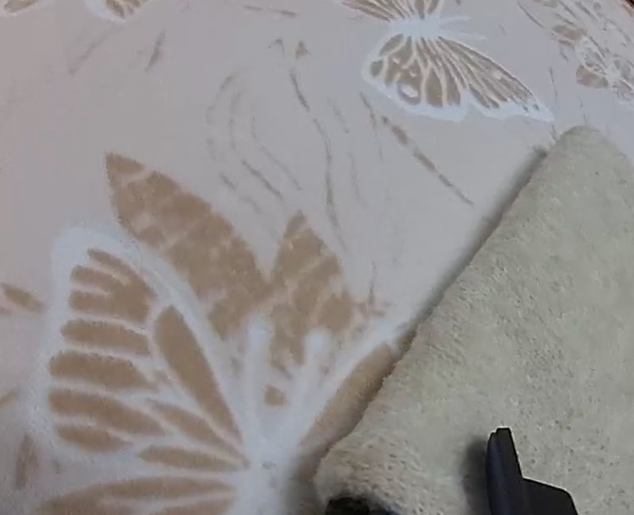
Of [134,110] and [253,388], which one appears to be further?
[134,110]

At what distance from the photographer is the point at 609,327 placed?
0.612ft

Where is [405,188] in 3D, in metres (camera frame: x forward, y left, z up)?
(0.214, -0.036, 0.029)

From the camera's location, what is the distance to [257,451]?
0.143 meters

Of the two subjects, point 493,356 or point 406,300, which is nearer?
point 493,356

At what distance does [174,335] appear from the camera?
6.00 inches

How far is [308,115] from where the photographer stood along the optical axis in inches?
8.46

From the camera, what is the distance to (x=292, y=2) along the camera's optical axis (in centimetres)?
25.3

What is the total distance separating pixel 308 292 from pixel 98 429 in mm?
82

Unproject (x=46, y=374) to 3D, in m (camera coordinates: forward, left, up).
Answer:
(0.133, 0.079, -0.030)

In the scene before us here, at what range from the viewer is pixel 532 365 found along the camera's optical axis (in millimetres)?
162

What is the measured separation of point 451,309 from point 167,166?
0.112m

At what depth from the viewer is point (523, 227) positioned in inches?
8.07

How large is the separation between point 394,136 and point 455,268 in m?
0.067

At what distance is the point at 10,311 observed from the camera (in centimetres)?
13.7

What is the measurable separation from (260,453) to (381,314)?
65mm

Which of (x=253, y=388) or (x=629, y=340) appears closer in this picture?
(x=253, y=388)

